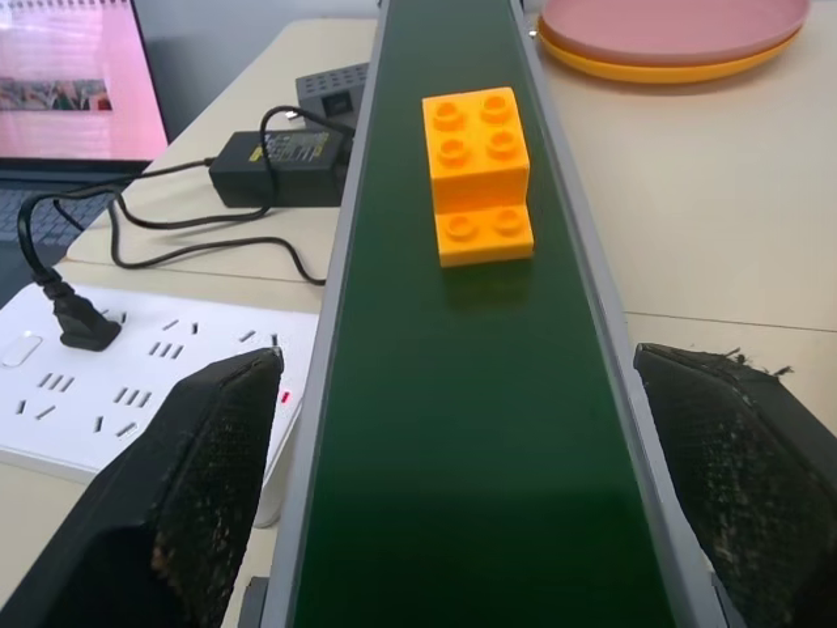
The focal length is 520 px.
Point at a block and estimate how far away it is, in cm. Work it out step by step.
Position in the image: (495, 234)
Endpoints: (437, 240), (530, 230)
Size in pixels = √((530 - 437)² + (240 - 230)²) = 94 px
Physical size ≈ 3.2 cm
Depth = focal length · physical size / size in pixels = 520 · 3.2 / 94 = 17.7 cm
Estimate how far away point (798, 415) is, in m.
0.066
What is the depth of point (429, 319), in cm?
16.7
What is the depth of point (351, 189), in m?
0.230
